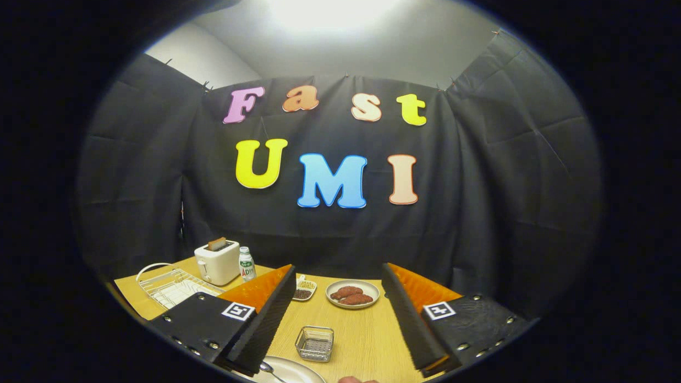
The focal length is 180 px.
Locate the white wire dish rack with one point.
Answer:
[170,286]

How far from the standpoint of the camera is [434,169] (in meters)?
0.895

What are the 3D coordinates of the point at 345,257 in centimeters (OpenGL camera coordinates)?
(2.4, -39.2, -88.3)

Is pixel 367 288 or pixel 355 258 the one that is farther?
pixel 355 258

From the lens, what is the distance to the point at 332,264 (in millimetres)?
877

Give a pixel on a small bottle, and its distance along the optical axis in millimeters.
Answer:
[246,264], 534 millimeters

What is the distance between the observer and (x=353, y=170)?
915mm

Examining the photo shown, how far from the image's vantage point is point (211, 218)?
2.782 feet

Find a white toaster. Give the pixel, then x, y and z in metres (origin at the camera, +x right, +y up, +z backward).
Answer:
[217,261], at (-0.448, -0.285, -0.490)

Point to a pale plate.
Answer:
[294,372]

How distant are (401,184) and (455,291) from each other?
2.480ft

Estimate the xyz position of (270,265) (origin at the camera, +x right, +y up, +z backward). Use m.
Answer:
(-0.383, -0.461, -0.857)

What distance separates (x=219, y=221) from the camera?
0.852m

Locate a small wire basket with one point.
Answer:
(314,343)

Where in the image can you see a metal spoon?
[270, 369]

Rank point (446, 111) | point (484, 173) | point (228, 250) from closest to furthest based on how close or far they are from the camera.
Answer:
1. point (228, 250)
2. point (484, 173)
3. point (446, 111)

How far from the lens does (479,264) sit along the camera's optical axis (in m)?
0.614

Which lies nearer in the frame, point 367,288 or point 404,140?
point 367,288

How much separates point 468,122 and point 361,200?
825 millimetres

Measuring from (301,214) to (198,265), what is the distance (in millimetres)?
571

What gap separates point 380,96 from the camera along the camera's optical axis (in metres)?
0.952

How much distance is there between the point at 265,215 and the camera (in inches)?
34.46

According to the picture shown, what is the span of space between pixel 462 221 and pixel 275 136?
114.1 centimetres
